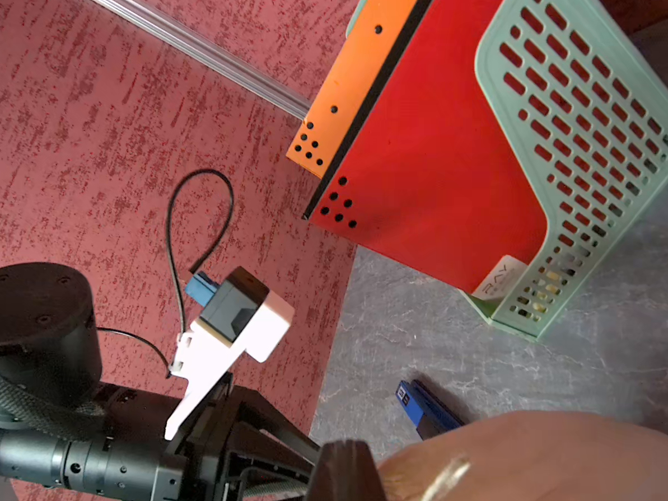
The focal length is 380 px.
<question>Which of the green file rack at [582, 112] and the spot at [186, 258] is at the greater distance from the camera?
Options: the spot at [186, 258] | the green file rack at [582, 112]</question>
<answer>the spot at [186, 258]</answer>
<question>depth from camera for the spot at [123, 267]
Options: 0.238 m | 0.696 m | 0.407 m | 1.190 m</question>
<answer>0.696 m</answer>
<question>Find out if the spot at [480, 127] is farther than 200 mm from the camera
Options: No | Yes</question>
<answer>Yes</answer>
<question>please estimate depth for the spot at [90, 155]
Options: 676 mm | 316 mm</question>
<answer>676 mm</answer>
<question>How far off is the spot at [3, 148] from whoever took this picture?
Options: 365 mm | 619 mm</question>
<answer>619 mm</answer>
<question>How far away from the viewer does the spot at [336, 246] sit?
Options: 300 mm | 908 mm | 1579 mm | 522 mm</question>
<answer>908 mm</answer>
